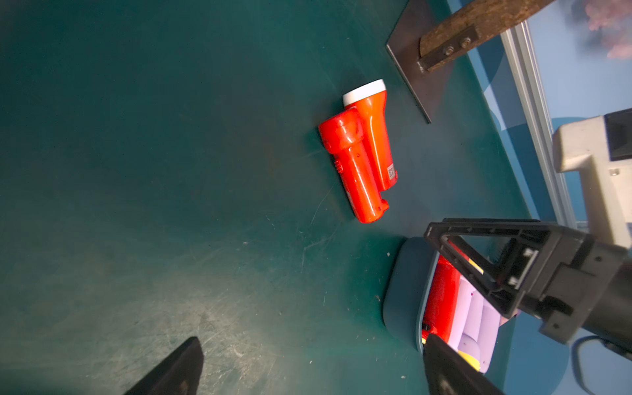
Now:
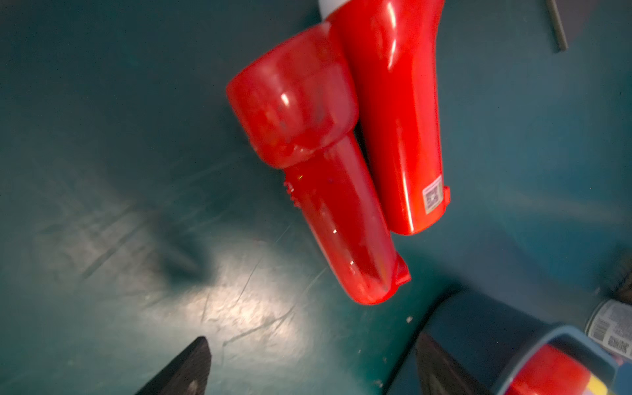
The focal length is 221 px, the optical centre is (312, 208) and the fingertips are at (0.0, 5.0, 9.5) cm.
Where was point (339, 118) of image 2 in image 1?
[358, 135]
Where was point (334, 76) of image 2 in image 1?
[357, 122]
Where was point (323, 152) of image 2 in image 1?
[354, 146]
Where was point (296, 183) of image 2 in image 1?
[342, 158]
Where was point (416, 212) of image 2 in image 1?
[385, 178]
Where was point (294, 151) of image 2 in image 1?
[343, 145]
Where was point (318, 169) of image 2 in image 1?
[352, 152]
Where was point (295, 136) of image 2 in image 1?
[345, 140]
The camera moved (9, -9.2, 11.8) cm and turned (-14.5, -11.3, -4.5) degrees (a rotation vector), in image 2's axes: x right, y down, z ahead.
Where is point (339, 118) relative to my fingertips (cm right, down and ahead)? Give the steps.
Match in image 1: (358, 135)
Lens distortion: small
Corrected for the turn = (358, 135) rotated by (14.5, 11.3, 4.5) degrees = (426, 64)
Shift in x = 426 - 339 = 87 px
Pixels from centre = 426 - 312 = 114 px
Depth = (focal length * move right - pixels from centre * move ahead) / shift = (221 * 9 - 114 * 11.8) / 87 = (1989 - 1345.2) / 87 = 643.8 / 87 = 7.4 cm
Right of the camera ~ 0.9 cm
Down from the camera ~ -2.8 cm
From the fingertips = (right, down, depth) - fingertips = (0.9, -2.8, 7.4) - (0.0, 5.0, 9.5) = (0.9, -7.8, -2.1) cm
Between the fingers? no
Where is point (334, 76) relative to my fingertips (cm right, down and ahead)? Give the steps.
Match in image 1: (357, 122)
Lens distortion: small
Corrected for the turn = (357, 122) rotated by (14.5, 11.3, 4.5) degrees = (427, 46)
Shift in x = 427 - 334 = 93 px
Pixels from centre = 427 - 312 = 115 px
Depth = (focal length * move right - pixels from centre * move ahead) / shift = (221 * 9 - 115 * 11.8) / 93 = (1989 - 1357) / 93 = 632 / 93 = 6.8 cm
Right of the camera ~ 0.7 cm
Down from the camera ~ -3.8 cm
From the fingertips = (right, down, depth) - fingertips = (0.7, -3.8, 6.8) - (0.0, 5.0, 9.5) = (0.7, -8.8, -2.7) cm
Between the fingers? no
